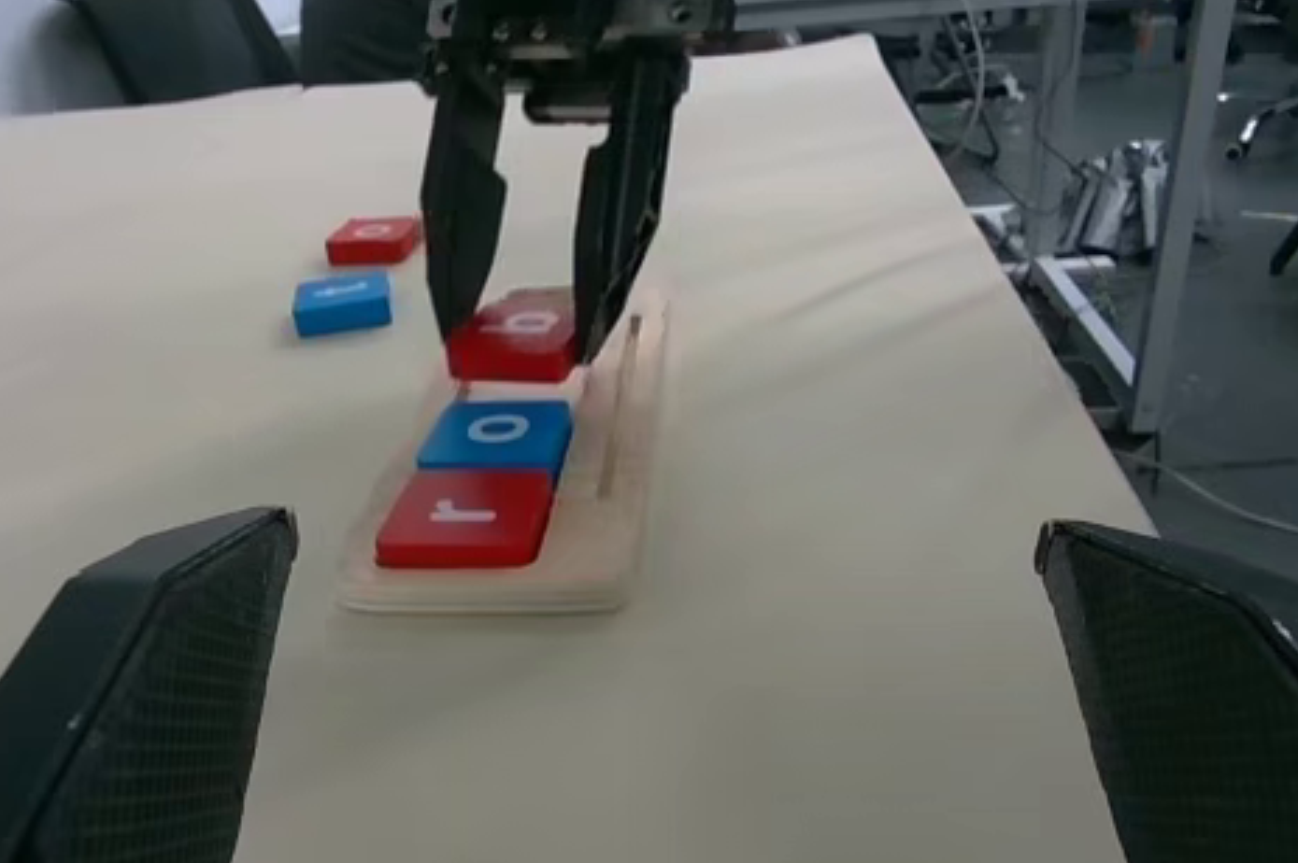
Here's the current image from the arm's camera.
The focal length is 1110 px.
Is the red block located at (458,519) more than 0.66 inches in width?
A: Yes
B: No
A
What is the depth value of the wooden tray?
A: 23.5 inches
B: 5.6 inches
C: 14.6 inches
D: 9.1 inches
D
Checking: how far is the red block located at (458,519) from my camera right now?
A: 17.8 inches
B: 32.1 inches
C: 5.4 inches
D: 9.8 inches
D
